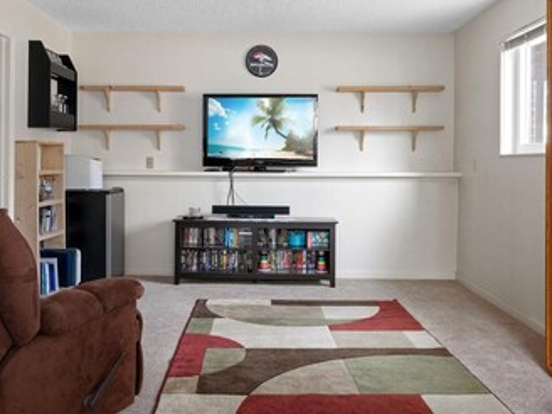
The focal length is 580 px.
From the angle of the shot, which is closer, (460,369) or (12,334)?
(12,334)

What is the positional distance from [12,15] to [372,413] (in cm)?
389

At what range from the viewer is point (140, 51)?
5671mm

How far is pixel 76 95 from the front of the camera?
552 cm

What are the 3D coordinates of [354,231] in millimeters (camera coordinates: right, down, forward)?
(770, 235, 5713)

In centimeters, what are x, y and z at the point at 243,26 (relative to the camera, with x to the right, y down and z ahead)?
(-31, -169, 531)

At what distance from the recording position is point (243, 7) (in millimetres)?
4691

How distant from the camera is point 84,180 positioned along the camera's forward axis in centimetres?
513

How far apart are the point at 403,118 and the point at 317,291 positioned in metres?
1.94

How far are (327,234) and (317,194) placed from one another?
20.0 inches

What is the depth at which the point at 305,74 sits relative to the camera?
5.65 meters

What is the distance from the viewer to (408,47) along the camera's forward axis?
564cm

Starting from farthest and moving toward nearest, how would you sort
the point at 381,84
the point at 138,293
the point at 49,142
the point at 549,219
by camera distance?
1. the point at 381,84
2. the point at 49,142
3. the point at 549,219
4. the point at 138,293

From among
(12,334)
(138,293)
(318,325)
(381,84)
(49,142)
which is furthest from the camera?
(381,84)

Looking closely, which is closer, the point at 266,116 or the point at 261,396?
the point at 261,396

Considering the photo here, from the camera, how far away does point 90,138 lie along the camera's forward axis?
18.7 ft

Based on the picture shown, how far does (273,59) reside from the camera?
5624 millimetres

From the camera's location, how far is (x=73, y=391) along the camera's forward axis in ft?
7.19

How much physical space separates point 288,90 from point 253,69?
1.31 ft

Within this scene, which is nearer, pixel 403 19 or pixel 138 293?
pixel 138 293

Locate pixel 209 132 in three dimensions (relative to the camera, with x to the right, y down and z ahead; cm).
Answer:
(-64, -73, 555)

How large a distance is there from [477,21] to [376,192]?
5.90ft

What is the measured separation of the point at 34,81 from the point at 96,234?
140 cm
